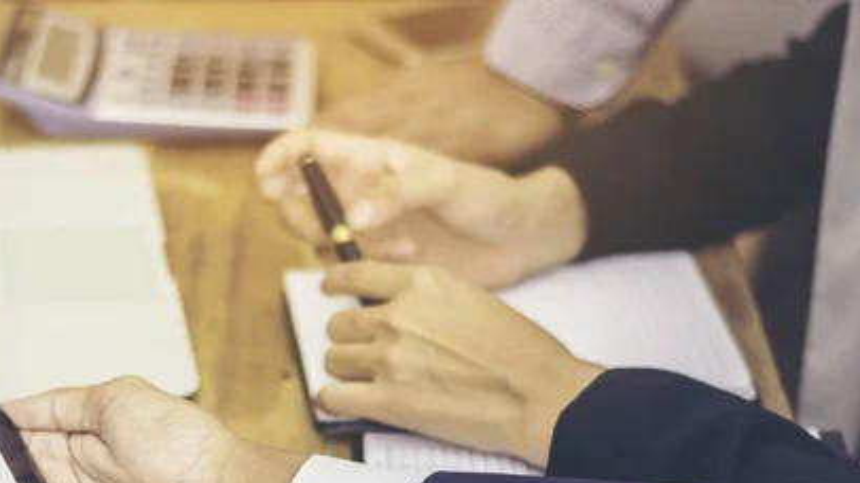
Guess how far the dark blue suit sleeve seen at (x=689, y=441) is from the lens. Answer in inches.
~43.3 in

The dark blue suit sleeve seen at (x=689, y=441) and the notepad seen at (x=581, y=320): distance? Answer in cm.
~18.7 cm

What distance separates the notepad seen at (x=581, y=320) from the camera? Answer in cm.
~127.1 cm

